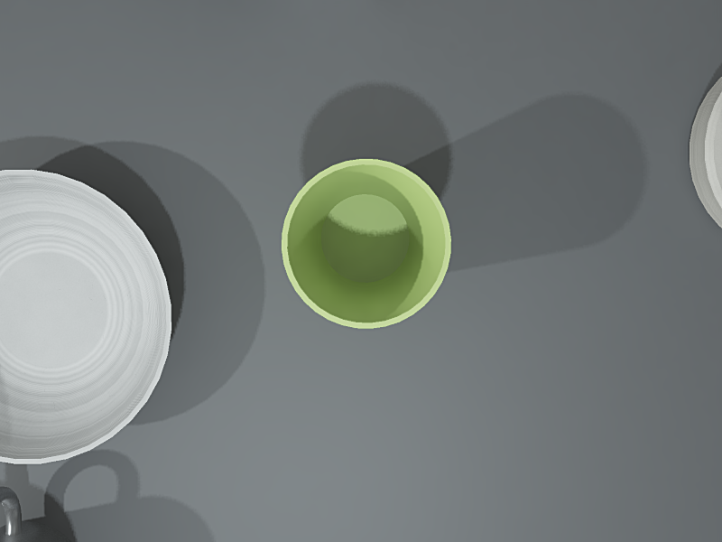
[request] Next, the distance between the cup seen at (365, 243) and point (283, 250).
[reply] 0.116 m
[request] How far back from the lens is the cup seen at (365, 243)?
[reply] 0.597 m
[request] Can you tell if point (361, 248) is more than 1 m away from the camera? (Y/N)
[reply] N
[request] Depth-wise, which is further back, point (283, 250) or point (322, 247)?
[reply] point (322, 247)
